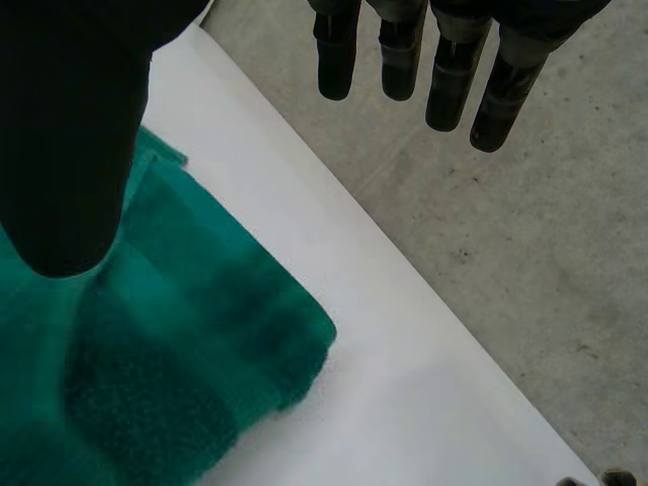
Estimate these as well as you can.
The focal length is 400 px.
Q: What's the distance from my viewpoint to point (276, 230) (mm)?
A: ~404 mm
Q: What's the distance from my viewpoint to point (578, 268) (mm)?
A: ~553 mm
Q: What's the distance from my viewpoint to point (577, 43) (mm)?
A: ~554 mm
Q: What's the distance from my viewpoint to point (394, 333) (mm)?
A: ~419 mm
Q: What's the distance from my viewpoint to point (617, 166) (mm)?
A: ~531 mm
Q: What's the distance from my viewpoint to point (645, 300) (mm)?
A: ~515 mm
